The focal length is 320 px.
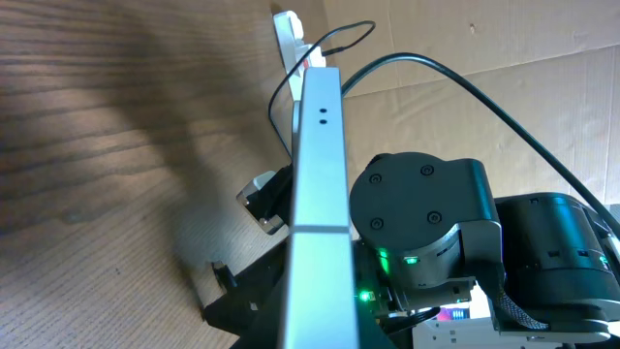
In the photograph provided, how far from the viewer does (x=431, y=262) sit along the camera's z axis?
0.152 meters

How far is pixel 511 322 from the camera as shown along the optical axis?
17.8cm

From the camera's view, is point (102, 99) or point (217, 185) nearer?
point (102, 99)

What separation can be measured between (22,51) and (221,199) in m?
0.185

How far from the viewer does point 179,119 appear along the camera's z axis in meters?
0.269

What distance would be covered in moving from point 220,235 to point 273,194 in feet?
0.351

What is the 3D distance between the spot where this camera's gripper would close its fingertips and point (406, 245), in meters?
0.069

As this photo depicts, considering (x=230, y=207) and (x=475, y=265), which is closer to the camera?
(x=475, y=265)

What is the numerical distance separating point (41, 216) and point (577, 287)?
28.7cm

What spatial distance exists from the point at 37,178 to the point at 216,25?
248 millimetres

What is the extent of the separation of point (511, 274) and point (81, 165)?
0.265m

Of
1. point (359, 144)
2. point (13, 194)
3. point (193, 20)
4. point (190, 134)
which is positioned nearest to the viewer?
point (13, 194)

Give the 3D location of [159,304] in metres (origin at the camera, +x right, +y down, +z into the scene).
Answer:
(-0.110, 0.094, 0.225)

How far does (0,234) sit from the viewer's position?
0.145 metres

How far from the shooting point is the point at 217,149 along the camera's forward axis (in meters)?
0.316

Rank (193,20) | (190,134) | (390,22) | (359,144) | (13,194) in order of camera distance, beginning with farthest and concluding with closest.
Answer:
1. (359,144)
2. (390,22)
3. (193,20)
4. (190,134)
5. (13,194)

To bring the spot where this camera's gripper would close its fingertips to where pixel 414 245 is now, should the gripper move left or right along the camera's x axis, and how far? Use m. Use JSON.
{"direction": "right", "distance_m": 0.048}

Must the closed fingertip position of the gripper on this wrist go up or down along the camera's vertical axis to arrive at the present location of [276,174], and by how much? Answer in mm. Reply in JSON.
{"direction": "up", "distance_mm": 34}

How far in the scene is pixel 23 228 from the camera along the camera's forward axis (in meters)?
0.153

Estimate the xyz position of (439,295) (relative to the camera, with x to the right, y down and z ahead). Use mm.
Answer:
(79, 74, 194)

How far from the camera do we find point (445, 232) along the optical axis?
144 millimetres

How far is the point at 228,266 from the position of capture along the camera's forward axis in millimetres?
309

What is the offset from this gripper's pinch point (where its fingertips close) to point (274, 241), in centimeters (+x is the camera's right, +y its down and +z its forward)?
(-4.8, 5.3, 31.5)

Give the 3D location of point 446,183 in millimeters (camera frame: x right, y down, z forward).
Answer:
(67, 4, 157)

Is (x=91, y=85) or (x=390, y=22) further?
(x=390, y=22)

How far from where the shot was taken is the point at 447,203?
0.151 metres

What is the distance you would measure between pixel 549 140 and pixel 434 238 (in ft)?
3.005
